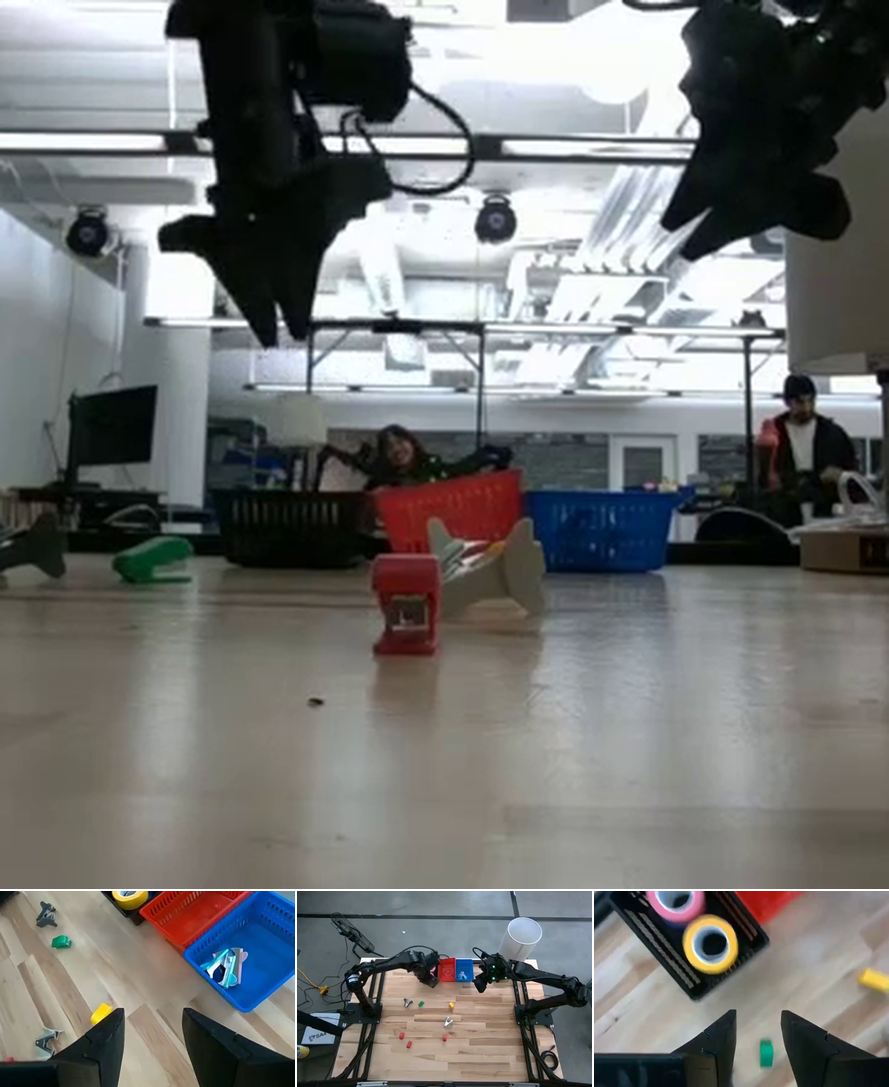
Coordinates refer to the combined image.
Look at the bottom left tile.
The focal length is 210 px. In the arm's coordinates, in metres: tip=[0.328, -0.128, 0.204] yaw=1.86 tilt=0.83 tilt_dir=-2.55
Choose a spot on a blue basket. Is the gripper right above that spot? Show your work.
Blue basket: at (273, 936)
Spot straight below the gripper: (190, 1051)
Offset right in the image ≈ 0.141 m
Offset up in the image ≈ 0.162 m
Image right, in the arm's axes = (cos(yaw), sin(yaw)) = (cos(1.86), sin(1.86)) = (-0.285, 0.958)
Image up, in the arm's axes = (-sin(yaw), cos(yaw)) = (-0.958, -0.285)
Move = offset right × image right + offset up × image up = 0.141 × (-0.285, 0.958) + 0.162 × (-0.958, -0.285) = (-0.195, 0.089) m
Goal = tip + move = (0.328, -0.128) + (-0.195, 0.089) = (0.133, -0.039) m
Distance to move = √((-0.195)² + 0.089²) = 0.214 m
Lined up (within 0.02 m)? 0.214 ≥ 0.02, so no
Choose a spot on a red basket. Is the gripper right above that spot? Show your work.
Red basket: at (202, 898)
Spot straight below the gripper: (190, 1051)
Offset right in the image ≈ 0.048 m
Offset up in the image ≈ 0.261 m
Image right, in the arm's axes = (cos(yaw), sin(yaw)) = (cos(1.86), sin(1.86)) = (-0.285, 0.958)
Image up, in the arm's axes = (-sin(yaw), cos(yaw)) = (-0.958, -0.285)
Move = offset right × image right + offset up × image up = 0.048 × (-0.285, 0.958) + 0.261 × (-0.958, -0.285) = (-0.264, -0.028) m
Goal = tip + move = (0.328, -0.128) + (-0.264, -0.028) = (0.064, -0.156) m
Distance to move = √((-0.264)² + (-0.028)²) = 0.265 m
Lined up (within 0.02 m)? 0.265 ≥ 0.02, so no
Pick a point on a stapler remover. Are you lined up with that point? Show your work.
Stapler remover: at (225, 967)
Spot straight below the gripper: (190, 1051)
Offset right in the image ≈ 0.062 m
Offset up in the image ≈ 0.109 m
Image right, in the arm's axes = (cos(yaw), sin(yaw)) = (cos(1.86), sin(1.86)) = (-0.285, 0.958)
Image up, in the arm's axes = (-sin(yaw), cos(yaw)) = (-0.958, -0.285)
Move = offset right × image right + offset up × image up = 0.062 × (-0.285, 0.958) + 0.109 × (-0.958, -0.285) = (-0.122, 0.028) m
Goal = tip + move = (0.328, -0.128) + (-0.122, 0.028) = (0.206, -0.100) m
Distance to move = √((-0.122)² + 0.028²) = 0.125 m
Lined up (within 0.02 m)? 0.125 ≥ 0.02, so no
